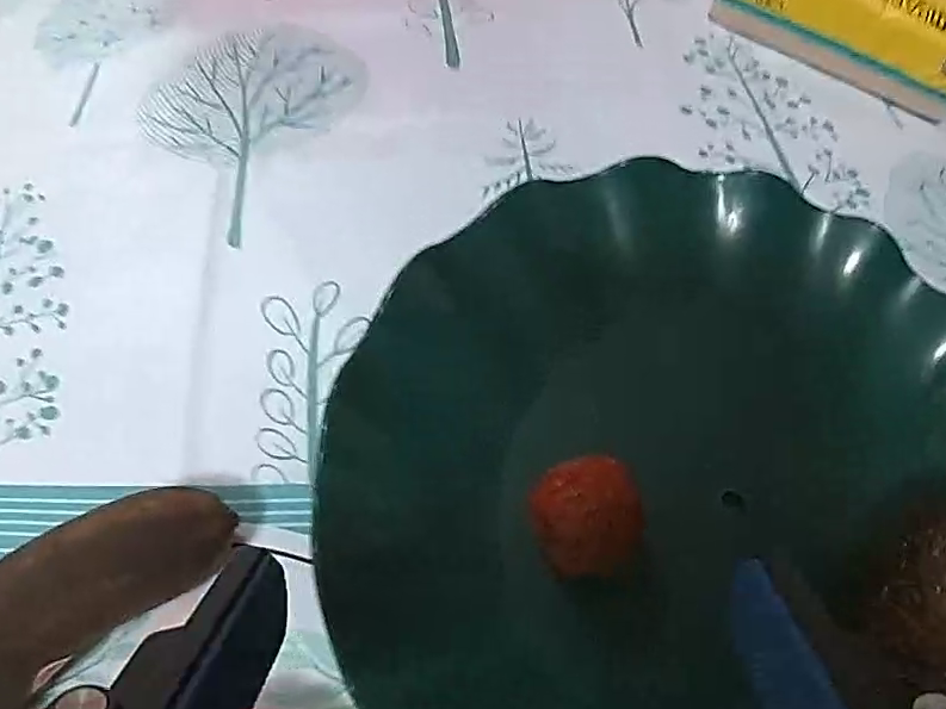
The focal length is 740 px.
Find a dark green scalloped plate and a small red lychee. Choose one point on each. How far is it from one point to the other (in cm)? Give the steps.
Dark green scalloped plate: at (743, 304), depth ~ 24.7 cm
Small red lychee: at (586, 516), depth ~ 18.2 cm
Offset in the image plane ~ 8.8 cm
Depth offset = 24.7 - 18.2 = 6.5 cm
Total distance = sqrt(offset in the image plane**2 + depth offset**2) = sqrt(8.8**2 + 6.5**2) = 10.9 cm
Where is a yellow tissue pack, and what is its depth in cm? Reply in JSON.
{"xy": [854, 16], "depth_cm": 29.8}
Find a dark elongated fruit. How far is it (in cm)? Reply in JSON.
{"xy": [63, 601], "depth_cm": 16.1}
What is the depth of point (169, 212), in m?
0.25
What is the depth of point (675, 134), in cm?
29.4
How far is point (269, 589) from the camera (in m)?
0.11
